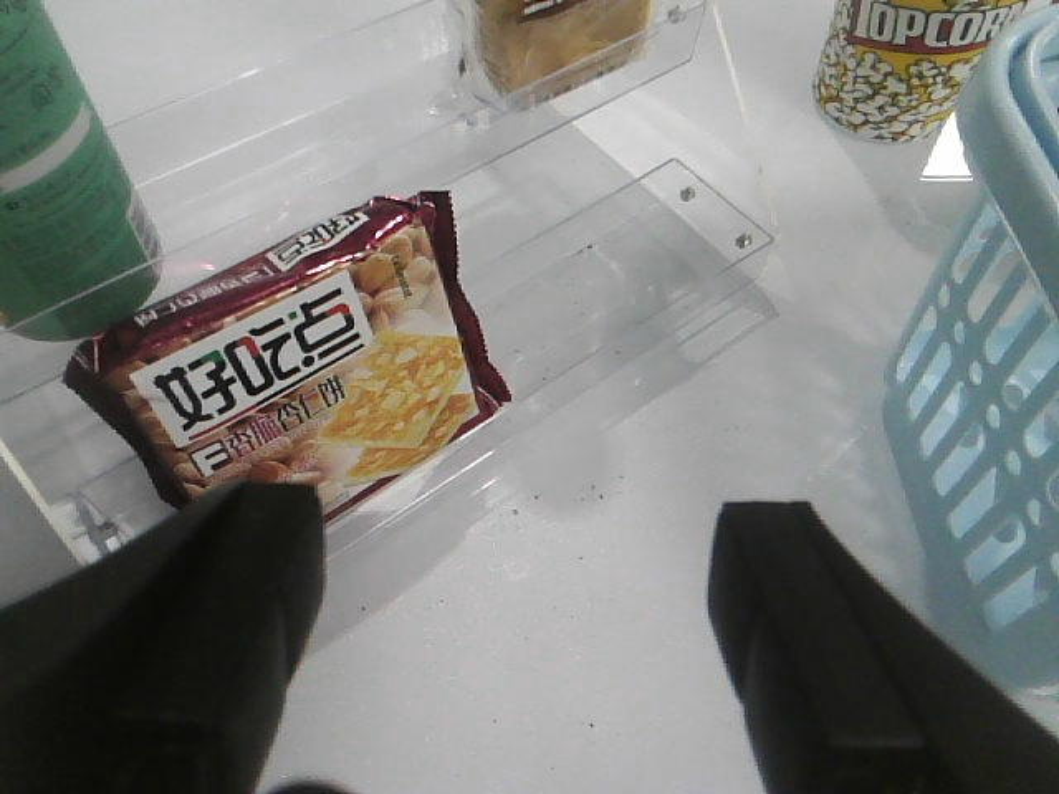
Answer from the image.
Query: Starting at the maroon-brown snack packet located at x=325, y=363 in the picture, which horizontal direction leads away from the popcorn cup, left or right?
Result: left
Query: A rope from the camera is just long enough to reach the popcorn cup. Would it reach the maroon-brown snack packet located at x=325, y=363 too?
Result: yes
Query: Trading the positions of the maroon-brown snack packet located at x=325, y=363 and the green bottle located at x=75, y=227, which of them, the green bottle located at x=75, y=227 or the maroon-brown snack packet located at x=325, y=363, moves to the right?
Result: the green bottle
Query: If a depth map placed the popcorn cup at the distance where the green bottle located at x=75, y=227 really is, would the mapped distance for the popcorn cup be too low or too high?
Result: too low
Query: If the green bottle located at x=75, y=227 were shoved straight away from the popcorn cup, which way would it slide in the camera's view, left or right?
Result: left
Query: Rotating the picture 90 degrees counterclockwise, which would sit farther left, the green bottle located at x=75, y=227 or the maroon-brown snack packet located at x=325, y=363?
Result: the green bottle
